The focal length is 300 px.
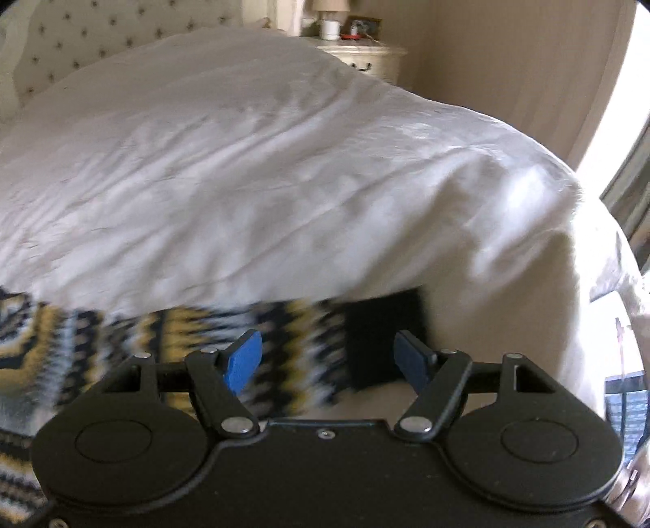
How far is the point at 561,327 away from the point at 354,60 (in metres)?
1.270

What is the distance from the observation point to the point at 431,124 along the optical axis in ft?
0.964

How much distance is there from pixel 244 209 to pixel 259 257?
0.059 m

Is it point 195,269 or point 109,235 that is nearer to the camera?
point 195,269

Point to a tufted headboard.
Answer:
[101, 36]

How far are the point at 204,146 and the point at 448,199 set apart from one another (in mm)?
402

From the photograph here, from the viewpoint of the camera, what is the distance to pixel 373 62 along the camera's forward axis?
1.095m

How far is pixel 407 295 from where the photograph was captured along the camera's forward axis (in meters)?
0.206

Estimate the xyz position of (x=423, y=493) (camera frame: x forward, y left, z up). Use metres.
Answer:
(0.039, -0.015, -0.037)

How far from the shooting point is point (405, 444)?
0.051 m

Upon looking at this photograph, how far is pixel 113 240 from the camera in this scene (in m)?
0.335

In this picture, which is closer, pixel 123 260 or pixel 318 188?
pixel 318 188

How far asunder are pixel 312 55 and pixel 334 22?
634 mm

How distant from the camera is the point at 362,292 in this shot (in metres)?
0.215

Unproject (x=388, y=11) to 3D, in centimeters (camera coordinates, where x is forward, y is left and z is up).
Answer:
(103.5, -26.3, 119.5)

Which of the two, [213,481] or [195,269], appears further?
[195,269]

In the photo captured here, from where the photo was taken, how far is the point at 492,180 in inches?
9.11

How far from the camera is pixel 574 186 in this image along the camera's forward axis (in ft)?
0.751
